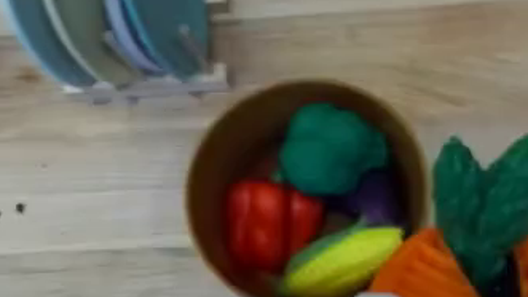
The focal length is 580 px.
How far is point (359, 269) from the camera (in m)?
0.33
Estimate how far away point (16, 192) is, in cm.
44.5
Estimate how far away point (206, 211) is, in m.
0.35
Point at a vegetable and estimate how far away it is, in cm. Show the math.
Location: (275, 217)
Edges: (255, 269), (282, 186)
Size in pixels = sqrt((282 - 255)^2 + (269 - 186)^2) = 87 px
Actual size: about 5.7 cm
Depth = focal length * actual size / size in pixels = 580 * 5.7 / 87 = 38.0 cm
